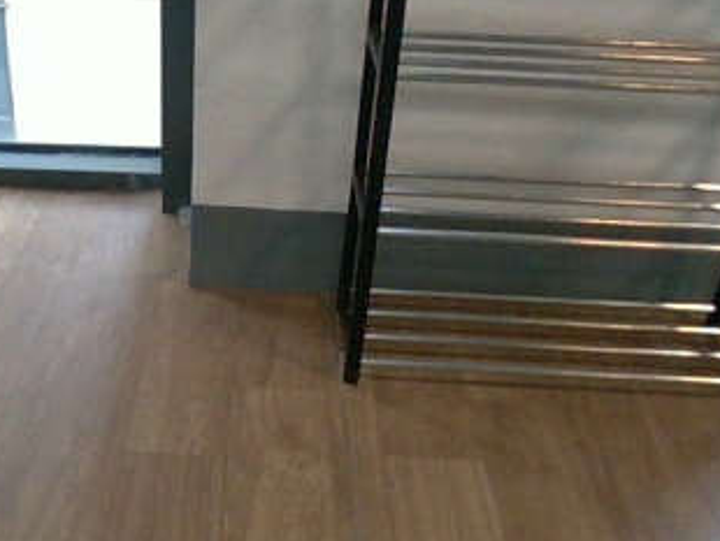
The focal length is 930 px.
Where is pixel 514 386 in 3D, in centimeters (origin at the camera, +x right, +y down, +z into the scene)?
(16.9, 13.1, 105.8)

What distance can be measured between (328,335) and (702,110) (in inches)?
19.87

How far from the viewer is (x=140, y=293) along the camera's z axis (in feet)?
3.938

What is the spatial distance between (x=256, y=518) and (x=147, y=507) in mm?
102

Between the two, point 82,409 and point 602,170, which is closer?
point 82,409

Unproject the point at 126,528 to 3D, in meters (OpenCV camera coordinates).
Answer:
(-0.208, 0.231, 0.796)

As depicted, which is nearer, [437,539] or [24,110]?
[437,539]

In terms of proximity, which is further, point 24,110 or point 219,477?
point 24,110

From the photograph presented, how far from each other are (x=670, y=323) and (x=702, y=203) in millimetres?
149

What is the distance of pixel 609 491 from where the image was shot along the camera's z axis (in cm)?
90.5

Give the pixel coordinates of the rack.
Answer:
(600, 200)

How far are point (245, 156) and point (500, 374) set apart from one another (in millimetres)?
400

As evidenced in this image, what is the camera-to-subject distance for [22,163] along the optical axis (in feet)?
4.994

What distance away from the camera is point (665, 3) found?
1.077 meters

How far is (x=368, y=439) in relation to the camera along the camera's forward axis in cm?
94.7

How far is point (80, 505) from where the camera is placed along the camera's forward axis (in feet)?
2.674

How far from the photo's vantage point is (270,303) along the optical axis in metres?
1.202

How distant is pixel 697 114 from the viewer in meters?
1.161
